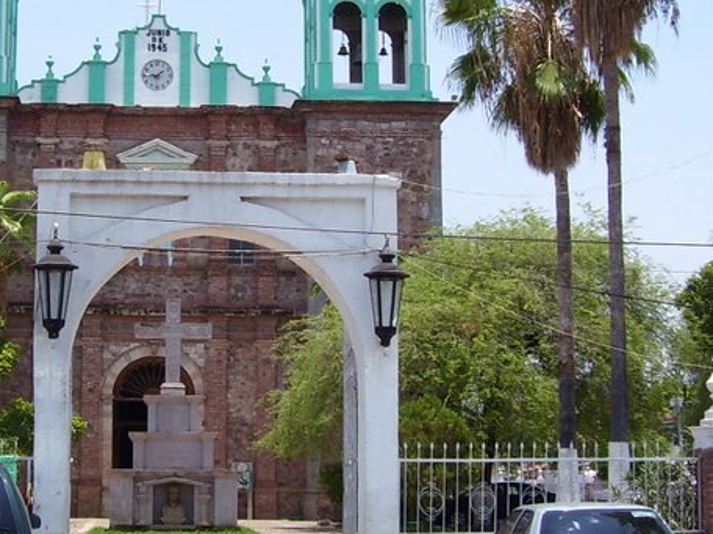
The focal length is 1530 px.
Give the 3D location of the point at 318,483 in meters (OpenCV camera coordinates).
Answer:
(-0.94, 5.23, 37.31)

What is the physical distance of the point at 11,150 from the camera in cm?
3909

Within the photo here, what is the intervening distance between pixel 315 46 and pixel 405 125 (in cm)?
325

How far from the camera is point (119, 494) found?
3401 centimetres

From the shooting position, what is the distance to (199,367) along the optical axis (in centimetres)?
3984

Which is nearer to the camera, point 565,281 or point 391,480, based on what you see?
point 391,480

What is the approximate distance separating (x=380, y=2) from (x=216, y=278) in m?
8.49

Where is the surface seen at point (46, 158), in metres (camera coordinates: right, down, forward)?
(-8.07, -2.82, 39.19)

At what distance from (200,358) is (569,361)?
16.9m

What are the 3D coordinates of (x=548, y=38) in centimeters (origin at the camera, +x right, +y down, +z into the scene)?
(313, -376, 2536)

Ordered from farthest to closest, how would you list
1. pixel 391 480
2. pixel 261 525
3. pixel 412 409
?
pixel 261 525 → pixel 412 409 → pixel 391 480

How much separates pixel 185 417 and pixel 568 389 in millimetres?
12752

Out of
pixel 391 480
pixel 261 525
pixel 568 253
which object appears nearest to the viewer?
pixel 391 480

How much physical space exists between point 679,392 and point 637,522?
20.6 meters

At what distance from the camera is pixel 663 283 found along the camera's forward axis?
34077mm

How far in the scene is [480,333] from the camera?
31.5 meters

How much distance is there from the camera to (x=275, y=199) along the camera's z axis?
50.8 feet

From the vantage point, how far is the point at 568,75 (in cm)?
2516

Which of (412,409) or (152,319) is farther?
(152,319)

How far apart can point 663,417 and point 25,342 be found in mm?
15715

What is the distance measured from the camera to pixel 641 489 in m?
16.7

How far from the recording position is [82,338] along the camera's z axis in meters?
39.9

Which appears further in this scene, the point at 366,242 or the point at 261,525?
the point at 261,525
